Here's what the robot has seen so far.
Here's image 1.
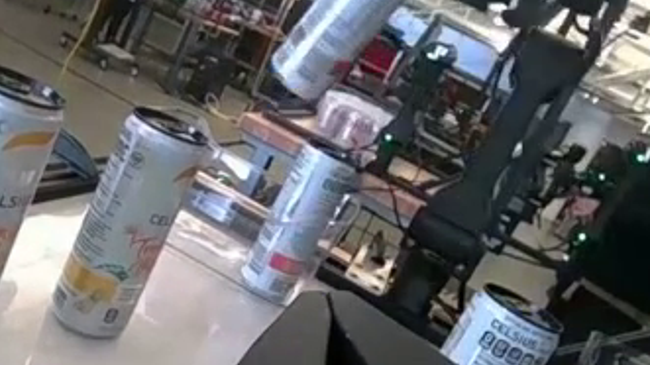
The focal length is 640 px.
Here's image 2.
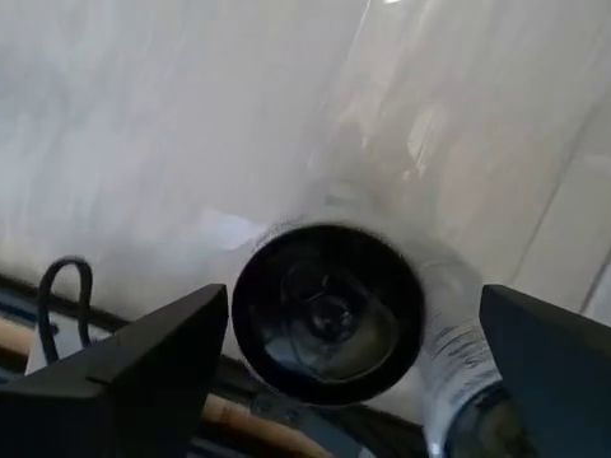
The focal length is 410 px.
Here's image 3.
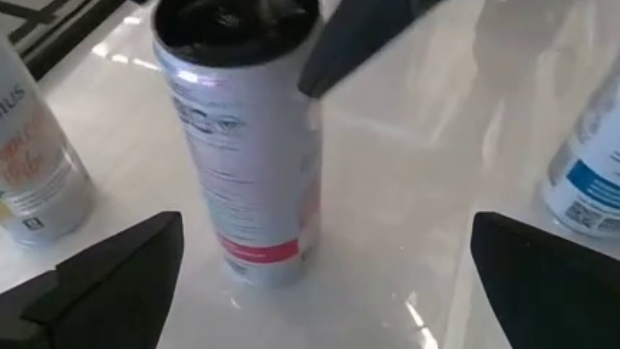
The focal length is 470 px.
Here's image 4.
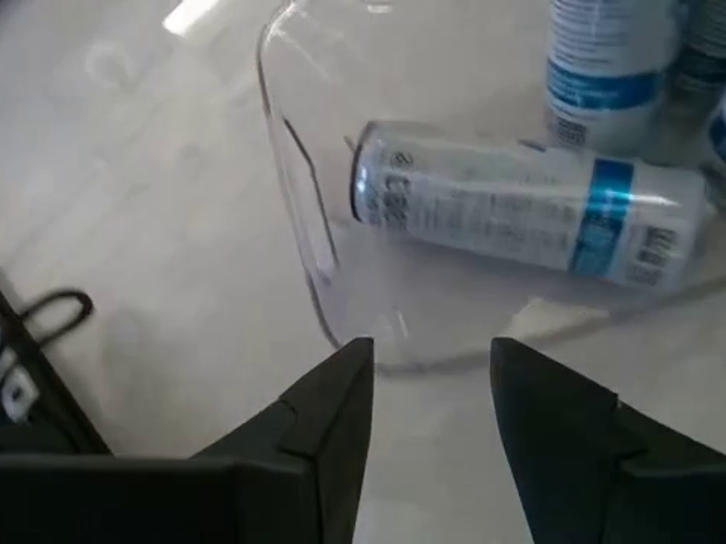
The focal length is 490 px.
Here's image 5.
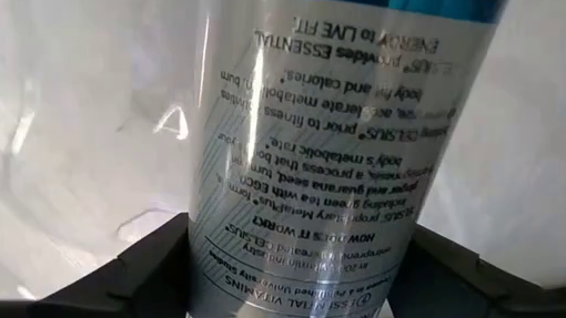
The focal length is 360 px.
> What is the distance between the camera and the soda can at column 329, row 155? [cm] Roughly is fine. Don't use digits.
six centimetres
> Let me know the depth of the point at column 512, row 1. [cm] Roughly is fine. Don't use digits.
twenty centimetres
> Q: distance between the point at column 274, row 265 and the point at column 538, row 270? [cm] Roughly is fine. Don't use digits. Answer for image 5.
thirty-two centimetres
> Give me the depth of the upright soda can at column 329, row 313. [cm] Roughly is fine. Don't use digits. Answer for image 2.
eleven centimetres
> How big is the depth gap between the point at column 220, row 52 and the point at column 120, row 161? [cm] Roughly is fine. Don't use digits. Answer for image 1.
four hundred eighteen centimetres
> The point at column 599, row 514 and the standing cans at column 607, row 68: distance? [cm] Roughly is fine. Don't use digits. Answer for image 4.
nineteen centimetres
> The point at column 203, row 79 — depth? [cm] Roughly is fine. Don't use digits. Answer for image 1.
four hundred sixty centimetres
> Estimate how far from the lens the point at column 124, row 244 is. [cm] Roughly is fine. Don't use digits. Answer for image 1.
forty-one centimetres
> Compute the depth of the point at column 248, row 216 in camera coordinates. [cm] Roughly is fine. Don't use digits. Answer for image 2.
twenty-six centimetres
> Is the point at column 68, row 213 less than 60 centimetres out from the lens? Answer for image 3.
yes
